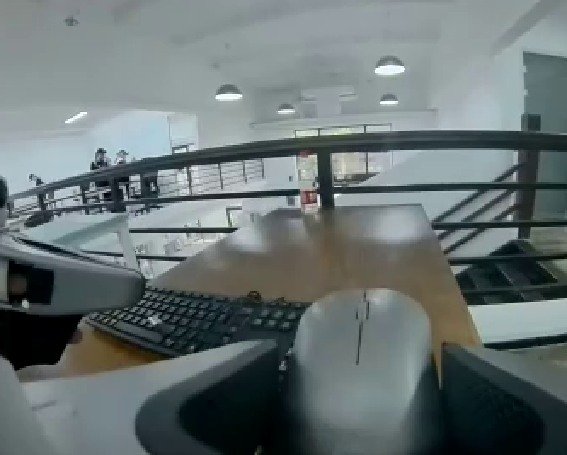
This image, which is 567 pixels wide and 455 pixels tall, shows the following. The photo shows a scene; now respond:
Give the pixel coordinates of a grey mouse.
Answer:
[361,391]

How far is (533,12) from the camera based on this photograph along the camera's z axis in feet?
3.47

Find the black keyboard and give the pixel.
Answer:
[200,317]

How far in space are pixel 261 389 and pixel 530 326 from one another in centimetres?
149.0

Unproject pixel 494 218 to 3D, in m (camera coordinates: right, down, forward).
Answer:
(2.021, -0.079, 1.939)

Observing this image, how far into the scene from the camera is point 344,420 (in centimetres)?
6.6

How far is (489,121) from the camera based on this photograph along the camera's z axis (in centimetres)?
265.4

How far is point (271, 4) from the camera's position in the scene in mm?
3576

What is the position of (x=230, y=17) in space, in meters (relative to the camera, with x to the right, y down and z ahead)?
(-1.148, -3.641, 3.938)

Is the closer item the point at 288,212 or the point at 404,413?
the point at 404,413

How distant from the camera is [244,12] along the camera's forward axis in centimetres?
379.6

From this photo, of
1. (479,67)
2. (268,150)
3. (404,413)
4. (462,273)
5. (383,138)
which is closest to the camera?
(404,413)

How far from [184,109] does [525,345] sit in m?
7.12

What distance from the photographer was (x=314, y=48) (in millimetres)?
4868

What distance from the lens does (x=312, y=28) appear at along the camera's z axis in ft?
13.71

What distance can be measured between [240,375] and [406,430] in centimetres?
5.1

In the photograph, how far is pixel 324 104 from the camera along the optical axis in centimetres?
648.4

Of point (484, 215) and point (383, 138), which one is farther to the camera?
point (484, 215)

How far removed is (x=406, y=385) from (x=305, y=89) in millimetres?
7589
